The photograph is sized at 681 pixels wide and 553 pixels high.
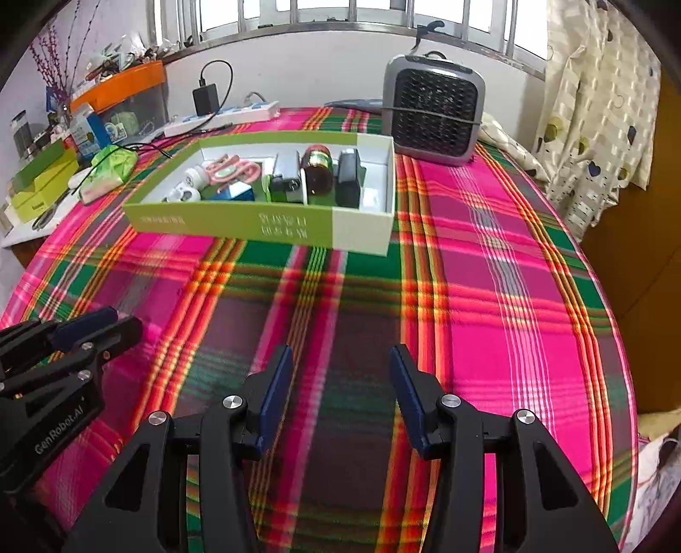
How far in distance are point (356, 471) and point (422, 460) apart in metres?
0.031

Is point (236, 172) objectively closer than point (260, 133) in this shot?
Yes

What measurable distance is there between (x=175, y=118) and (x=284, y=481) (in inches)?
26.16

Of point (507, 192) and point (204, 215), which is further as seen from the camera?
point (507, 192)

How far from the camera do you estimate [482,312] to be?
14.8cm

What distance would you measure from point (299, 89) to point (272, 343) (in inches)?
25.75

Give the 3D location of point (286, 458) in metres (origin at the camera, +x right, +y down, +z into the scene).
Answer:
(-0.024, 0.079, 0.099)

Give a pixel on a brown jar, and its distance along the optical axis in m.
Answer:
[317, 168], 0.201 m

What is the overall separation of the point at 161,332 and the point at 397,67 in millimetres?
326

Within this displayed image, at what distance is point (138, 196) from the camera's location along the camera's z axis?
0.191 m

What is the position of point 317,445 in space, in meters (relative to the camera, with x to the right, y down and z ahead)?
(-0.010, 0.073, 0.104)

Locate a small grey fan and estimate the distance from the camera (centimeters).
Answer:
(432, 111), 22.8 centimeters

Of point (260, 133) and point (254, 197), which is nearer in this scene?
point (254, 197)

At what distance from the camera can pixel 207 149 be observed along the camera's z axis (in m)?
0.271

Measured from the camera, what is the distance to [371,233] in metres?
0.164

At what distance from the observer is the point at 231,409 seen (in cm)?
7.1

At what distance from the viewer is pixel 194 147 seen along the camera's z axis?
25.7cm

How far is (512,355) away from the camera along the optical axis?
0.424 ft

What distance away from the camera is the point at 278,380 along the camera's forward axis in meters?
0.090
